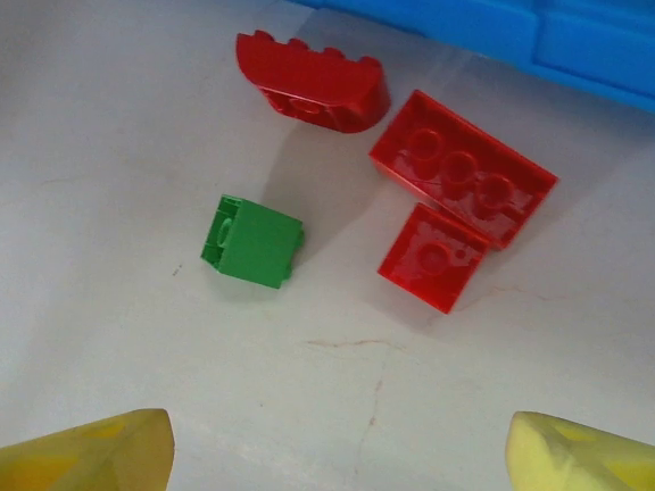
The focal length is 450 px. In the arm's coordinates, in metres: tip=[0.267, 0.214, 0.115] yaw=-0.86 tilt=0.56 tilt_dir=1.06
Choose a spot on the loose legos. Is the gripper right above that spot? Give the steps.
Loose legos: at (462, 165)
Where the gripper would land: (389, 364)
Error right in the image ≈ 0.030 m
Error up in the image ≈ 0.080 m
Image right, in the arm's axes = (cos(yaw), sin(yaw)) = (cos(-0.86), sin(-0.86)) = (0.652, -0.758)
Image up, in the arm's axes = (-sin(yaw), cos(yaw)) = (0.758, 0.652)
Move = error right × image right + error up × image up = 0.030 × (0.652, -0.758) + 0.080 × (0.758, 0.652) = (0.080, 0.029) m
Goal = tip + move = (0.267, 0.214) + (0.080, 0.029) = (0.347, 0.243) m
Distance to move = √(0.080² + 0.029²) = 0.085 m
Lined up (within 0.02 m)? 0.085 ≥ 0.02, so no
